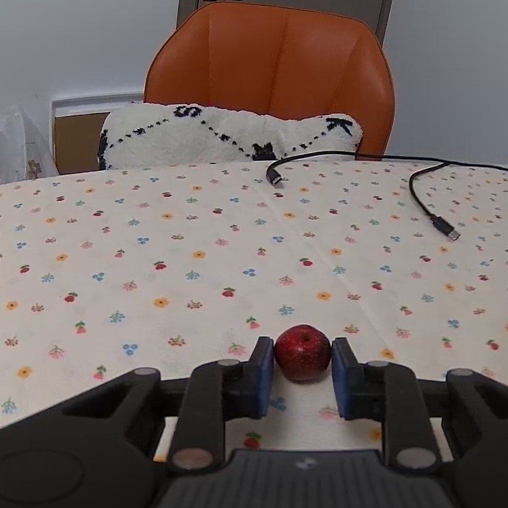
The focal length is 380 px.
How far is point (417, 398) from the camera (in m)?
0.083
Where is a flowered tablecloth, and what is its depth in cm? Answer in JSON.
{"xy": [206, 262], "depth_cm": 22.2}
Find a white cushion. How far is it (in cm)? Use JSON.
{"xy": [227, 139], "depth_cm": 63.1}
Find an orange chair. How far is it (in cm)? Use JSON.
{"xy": [273, 73], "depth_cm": 71.4}
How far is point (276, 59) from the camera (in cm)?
70.3
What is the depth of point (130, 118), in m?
0.597
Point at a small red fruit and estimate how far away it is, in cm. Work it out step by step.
Position in the image: (302, 357)
Endpoints: (302, 324), (302, 382)
Size in the image = 382 - 324 = 58 px
Real size ≈ 2.5 cm
Depth = focal length · real size / size in the image = 380 · 2.5 / 58 = 16.4 cm
